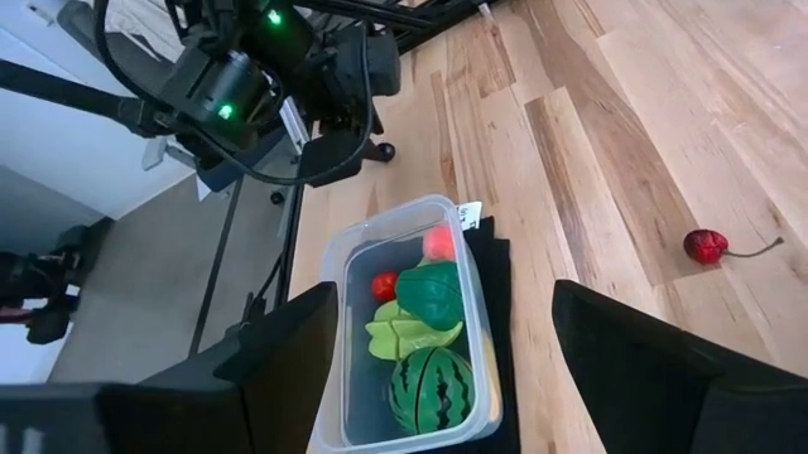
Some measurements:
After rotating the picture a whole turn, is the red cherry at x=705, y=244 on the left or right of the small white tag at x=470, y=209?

Right.

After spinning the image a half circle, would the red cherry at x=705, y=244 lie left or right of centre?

Left.

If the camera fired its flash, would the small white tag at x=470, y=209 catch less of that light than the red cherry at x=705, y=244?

Yes.

